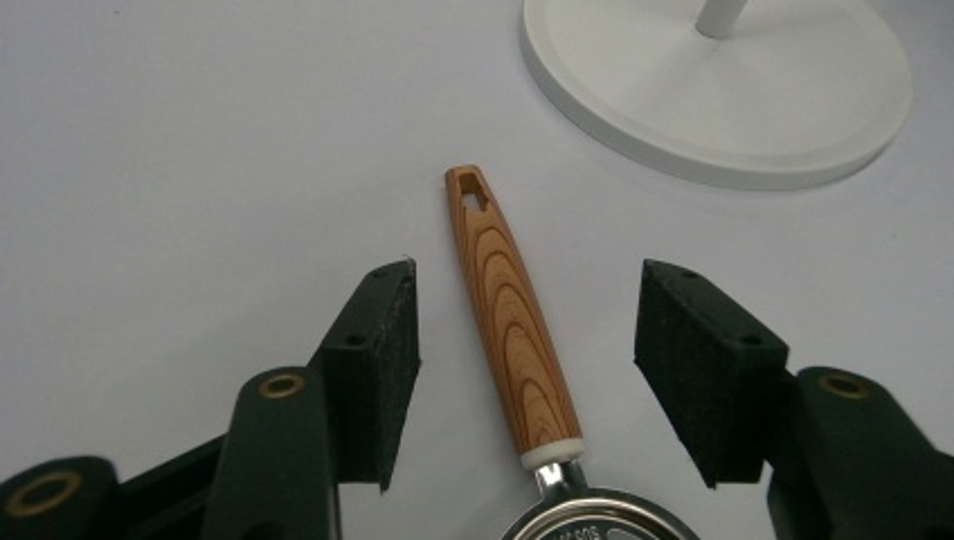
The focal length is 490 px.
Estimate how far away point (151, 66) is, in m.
0.24
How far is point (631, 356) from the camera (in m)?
0.17
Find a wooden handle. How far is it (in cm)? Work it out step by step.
Pixel: (518, 345)
Endpoints: (477, 325), (537, 305)
Size in the image = √((537 - 477)² + (325 - 305)²) = 63 px
True size ≈ 2.1 cm
Depth = focal length · true size / size in the image = 490 · 2.1 / 63 = 16.3 cm
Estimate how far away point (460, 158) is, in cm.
21.7
